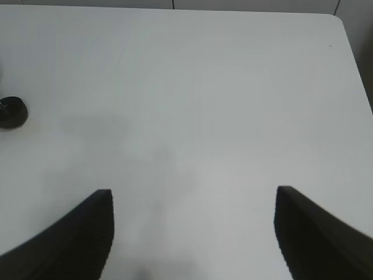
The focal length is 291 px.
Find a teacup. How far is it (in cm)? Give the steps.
Position in the image: (11, 112)
Edges: (14, 96), (14, 128)
Apparent size = 128 - 96 = 32 px
Real size ≈ 4.8 cm
Depth = focal length · real size / apparent size = 291 · 4.8 / 32 = 43.6 cm
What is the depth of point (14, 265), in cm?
6.7
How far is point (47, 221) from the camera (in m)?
0.35
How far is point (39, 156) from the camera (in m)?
0.40
